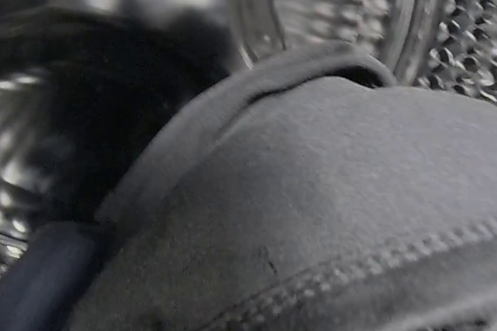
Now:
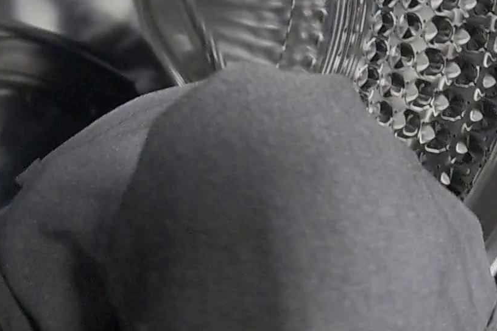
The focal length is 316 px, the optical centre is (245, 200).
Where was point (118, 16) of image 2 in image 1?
[193, 4]
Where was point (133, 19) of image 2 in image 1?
[211, 9]
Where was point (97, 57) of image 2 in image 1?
[168, 46]
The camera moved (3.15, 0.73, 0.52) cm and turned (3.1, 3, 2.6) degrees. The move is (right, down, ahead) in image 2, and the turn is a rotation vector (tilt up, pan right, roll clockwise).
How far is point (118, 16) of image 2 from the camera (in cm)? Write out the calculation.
Same point in image 1: (193, 4)
Lens distortion: too large to triangulate
Estimated depth ≈ 16.8 cm
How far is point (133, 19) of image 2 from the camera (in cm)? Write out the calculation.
Same point in image 1: (211, 9)
Lens distortion: too large to triangulate
Estimated depth ≈ 17.2 cm
